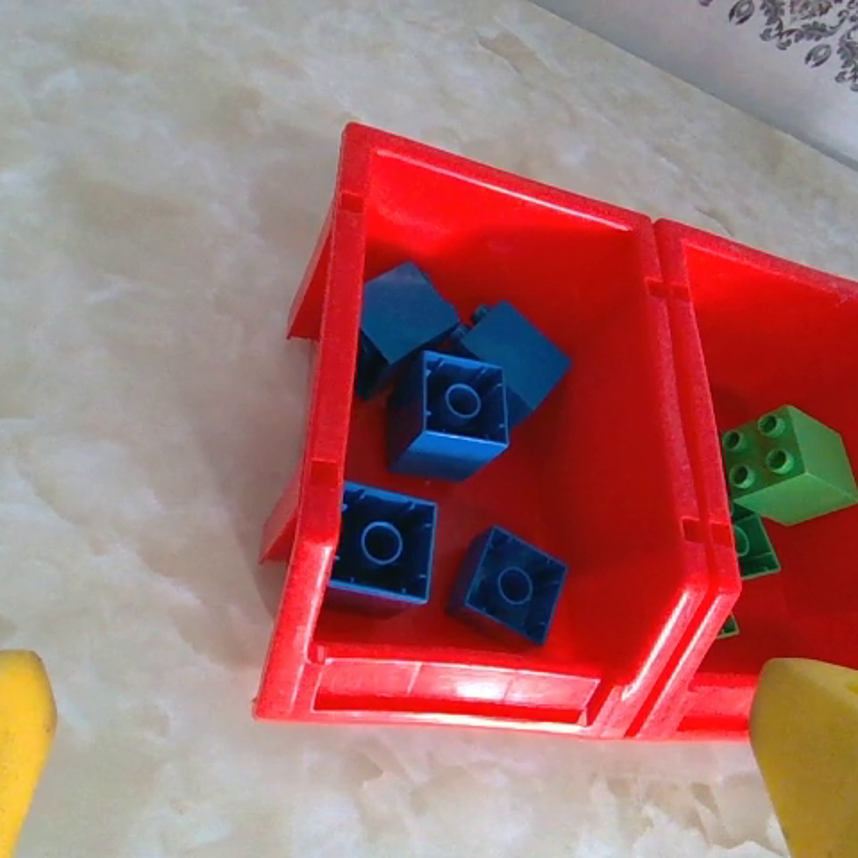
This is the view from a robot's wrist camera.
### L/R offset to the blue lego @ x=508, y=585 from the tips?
Taken left-right from the claw, the blue lego @ x=508, y=585 is located 38 mm right.

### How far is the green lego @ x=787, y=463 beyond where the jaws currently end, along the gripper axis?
The green lego @ x=787, y=463 lies ahead of the gripper tips, along the gripper axis, by 164 mm.

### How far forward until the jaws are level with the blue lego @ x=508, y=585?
Looking down the gripper's axis, the fingertips are behind the blue lego @ x=508, y=585 by 133 mm.

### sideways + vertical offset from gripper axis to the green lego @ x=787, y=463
The sideways and vertical offset from the gripper's axis to the green lego @ x=787, y=463 is 146 mm right and 53 mm down.

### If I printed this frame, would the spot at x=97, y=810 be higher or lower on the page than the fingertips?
The spot at x=97, y=810 is lower in the frame.

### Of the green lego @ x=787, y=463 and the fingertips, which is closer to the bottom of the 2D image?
The fingertips are nearer the bottom of the 2D image than the green lego @ x=787, y=463.

